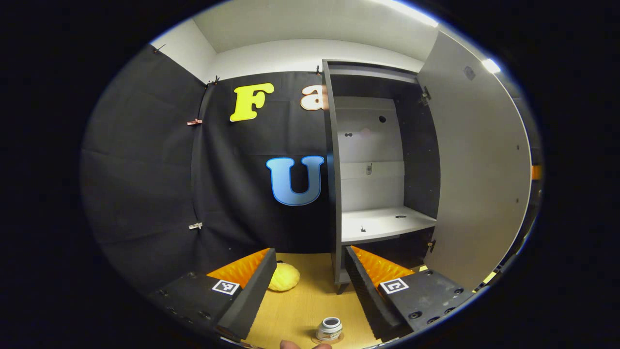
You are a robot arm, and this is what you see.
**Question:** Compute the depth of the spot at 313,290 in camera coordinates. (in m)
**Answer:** 0.486 m

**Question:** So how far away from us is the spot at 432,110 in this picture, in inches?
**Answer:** 13.8 in

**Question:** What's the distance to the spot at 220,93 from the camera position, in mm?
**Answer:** 814 mm

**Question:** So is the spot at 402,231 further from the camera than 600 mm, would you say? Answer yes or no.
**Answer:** no

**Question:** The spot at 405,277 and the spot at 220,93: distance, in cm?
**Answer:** 125.6 cm

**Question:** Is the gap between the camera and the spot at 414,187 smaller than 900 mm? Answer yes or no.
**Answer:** yes

